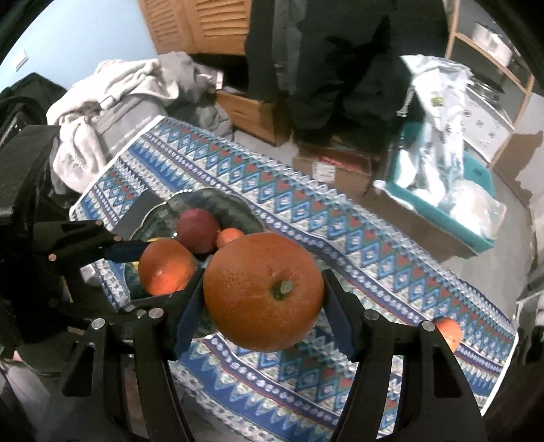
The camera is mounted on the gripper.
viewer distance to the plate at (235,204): 37.4 centimetres
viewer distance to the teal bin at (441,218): 33.7 centimetres
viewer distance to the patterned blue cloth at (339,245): 29.2 centimetres
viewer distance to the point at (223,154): 41.3 centimetres
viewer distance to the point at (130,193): 42.2 centimetres
